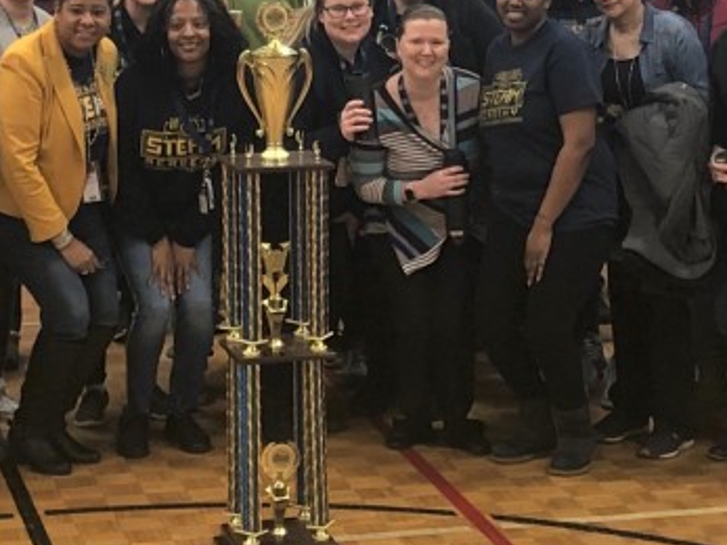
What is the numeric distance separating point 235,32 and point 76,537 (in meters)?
1.66

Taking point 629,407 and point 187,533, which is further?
point 629,407

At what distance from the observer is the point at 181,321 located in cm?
691

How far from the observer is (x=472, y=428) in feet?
22.8

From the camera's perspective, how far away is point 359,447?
7.04 metres

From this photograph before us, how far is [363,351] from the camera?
795 cm

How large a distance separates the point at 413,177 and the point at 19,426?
1.42m

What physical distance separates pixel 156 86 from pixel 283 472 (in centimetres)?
147

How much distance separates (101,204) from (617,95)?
5.25ft

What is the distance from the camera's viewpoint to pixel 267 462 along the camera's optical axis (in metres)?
5.72

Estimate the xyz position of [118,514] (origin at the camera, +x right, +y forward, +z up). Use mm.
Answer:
(-689, 6215, -681)

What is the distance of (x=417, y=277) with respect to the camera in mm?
6835

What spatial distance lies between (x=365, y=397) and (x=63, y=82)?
1.66m

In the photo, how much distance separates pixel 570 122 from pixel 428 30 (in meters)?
0.50

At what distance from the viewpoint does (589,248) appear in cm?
665

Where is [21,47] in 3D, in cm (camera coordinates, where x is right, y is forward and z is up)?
(-99, 640, 65)

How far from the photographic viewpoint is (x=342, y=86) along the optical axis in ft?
22.3

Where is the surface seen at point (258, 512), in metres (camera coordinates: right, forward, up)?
(-0.27, 5.72, -0.62)

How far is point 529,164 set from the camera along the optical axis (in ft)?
21.7
